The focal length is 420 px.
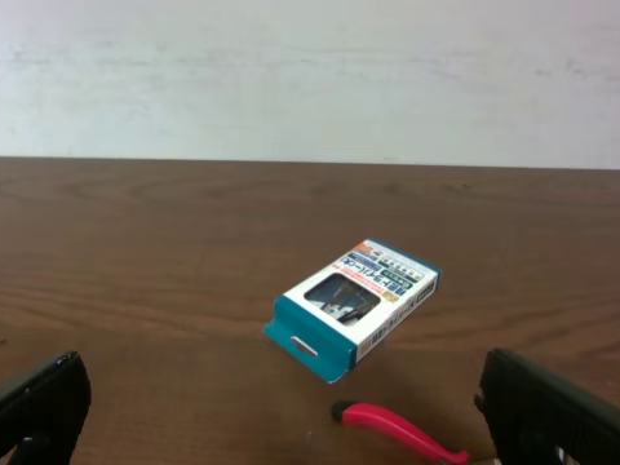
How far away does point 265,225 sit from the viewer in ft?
1.534

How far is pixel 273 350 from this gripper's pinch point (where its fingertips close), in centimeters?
22.9

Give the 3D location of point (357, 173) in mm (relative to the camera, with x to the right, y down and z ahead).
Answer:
(64, -81, 586)

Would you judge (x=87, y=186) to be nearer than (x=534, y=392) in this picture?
No

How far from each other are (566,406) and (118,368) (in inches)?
11.65

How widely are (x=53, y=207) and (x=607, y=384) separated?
56.5 cm

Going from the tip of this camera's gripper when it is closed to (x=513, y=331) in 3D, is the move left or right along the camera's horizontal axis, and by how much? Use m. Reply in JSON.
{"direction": "right", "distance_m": 0.169}

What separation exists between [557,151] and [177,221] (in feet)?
1.705

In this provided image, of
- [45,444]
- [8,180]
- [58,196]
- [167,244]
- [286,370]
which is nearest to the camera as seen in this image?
[45,444]

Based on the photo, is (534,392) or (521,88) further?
(521,88)

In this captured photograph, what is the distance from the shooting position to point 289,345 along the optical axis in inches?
12.58

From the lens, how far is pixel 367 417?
0.262 m

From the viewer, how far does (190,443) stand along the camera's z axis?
0.251 m

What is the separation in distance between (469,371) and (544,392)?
0.253 m

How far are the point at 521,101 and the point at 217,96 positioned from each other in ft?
1.316

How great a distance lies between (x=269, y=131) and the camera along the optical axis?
0.588 meters

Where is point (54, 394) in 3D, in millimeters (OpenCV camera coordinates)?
(-51, 32, 79)

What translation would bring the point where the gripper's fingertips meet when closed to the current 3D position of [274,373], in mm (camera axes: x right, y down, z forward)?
(-18, 67, 204)

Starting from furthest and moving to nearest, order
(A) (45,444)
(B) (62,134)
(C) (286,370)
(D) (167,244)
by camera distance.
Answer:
(B) (62,134) > (D) (167,244) > (C) (286,370) > (A) (45,444)

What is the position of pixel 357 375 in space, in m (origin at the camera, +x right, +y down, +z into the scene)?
(0.033, 0.101, 0.302)

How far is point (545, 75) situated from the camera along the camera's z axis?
0.549 m

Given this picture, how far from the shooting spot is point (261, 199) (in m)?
0.517

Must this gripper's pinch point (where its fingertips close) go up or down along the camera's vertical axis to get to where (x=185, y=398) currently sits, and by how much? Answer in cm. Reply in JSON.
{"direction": "down", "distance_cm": 7.8}

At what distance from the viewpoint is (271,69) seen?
21.37 inches

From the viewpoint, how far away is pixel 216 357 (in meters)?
0.308

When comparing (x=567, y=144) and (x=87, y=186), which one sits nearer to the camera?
(x=87, y=186)

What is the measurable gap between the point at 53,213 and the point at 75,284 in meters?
0.155
